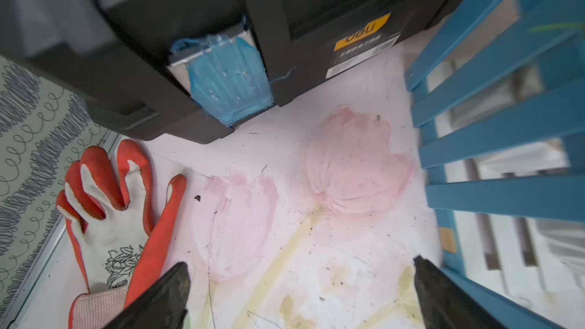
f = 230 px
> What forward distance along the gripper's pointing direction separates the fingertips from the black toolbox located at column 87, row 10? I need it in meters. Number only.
0.033
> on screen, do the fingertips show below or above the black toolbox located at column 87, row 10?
below
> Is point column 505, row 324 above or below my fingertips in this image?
below
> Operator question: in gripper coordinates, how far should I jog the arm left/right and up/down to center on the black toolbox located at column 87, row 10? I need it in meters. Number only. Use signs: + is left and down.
(0.079, -0.091)
